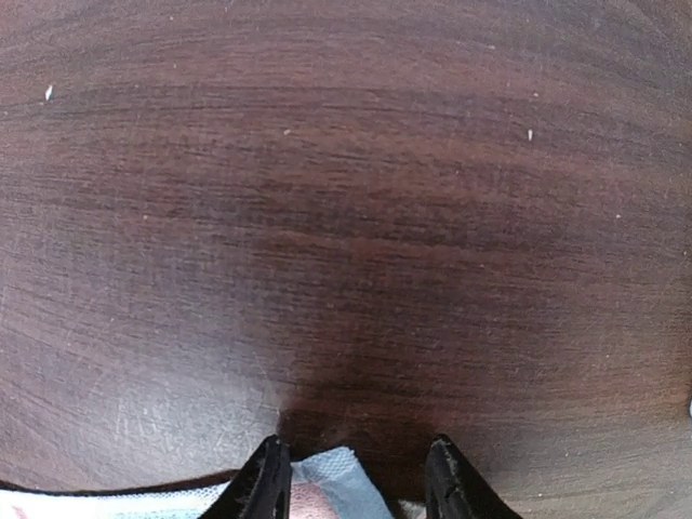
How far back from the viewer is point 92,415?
0.308 feet

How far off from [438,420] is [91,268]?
0.365 feet

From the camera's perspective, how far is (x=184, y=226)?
0.092 m

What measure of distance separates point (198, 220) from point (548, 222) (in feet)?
0.311

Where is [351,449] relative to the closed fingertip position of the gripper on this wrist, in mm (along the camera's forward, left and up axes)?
(1, 2, 1)

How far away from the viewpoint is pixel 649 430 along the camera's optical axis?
9.3 cm

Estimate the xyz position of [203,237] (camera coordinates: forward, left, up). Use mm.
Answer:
(92, 39, 5)

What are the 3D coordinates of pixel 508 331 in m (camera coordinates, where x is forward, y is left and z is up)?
(0.092, -0.043, -0.020)

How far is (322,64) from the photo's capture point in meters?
0.090

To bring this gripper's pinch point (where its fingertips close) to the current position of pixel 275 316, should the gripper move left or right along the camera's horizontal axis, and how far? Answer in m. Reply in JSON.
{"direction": "left", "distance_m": 0.021}

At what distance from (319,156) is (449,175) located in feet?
0.110

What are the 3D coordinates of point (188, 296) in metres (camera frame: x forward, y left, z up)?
(0.092, 0.044, -0.011)

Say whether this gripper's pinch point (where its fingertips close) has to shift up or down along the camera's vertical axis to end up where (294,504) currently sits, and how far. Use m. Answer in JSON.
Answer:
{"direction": "down", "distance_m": 0.021}

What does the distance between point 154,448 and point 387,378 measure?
0.078 m

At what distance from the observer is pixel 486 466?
93 mm

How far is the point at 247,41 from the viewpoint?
0.294 ft

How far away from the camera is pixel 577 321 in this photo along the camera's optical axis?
0.092 meters

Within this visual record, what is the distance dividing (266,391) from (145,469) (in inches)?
2.24

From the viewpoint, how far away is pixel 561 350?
0.092 m

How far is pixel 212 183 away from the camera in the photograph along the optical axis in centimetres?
9.1

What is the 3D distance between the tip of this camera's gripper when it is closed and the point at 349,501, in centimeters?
1.9

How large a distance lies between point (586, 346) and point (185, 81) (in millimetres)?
141
